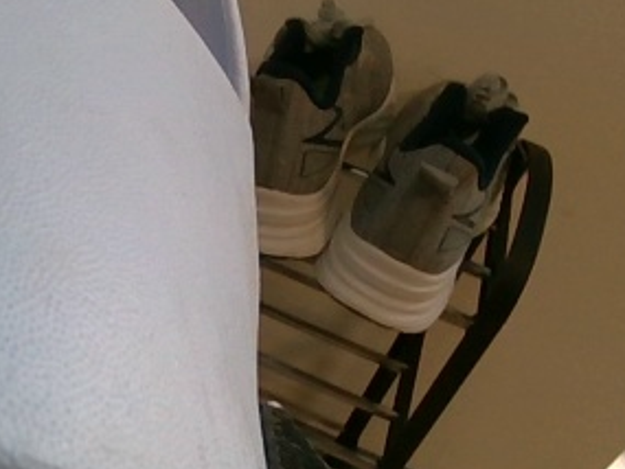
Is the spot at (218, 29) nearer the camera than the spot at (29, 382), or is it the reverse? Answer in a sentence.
The closer one is the spot at (29, 382).
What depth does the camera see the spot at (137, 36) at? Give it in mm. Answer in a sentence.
I'd estimate 99 millimetres.
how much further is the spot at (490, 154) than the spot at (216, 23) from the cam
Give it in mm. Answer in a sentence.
The spot at (490, 154) sits 403 millimetres further back.
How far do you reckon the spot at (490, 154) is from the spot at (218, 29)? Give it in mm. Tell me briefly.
About 420 millimetres apart.
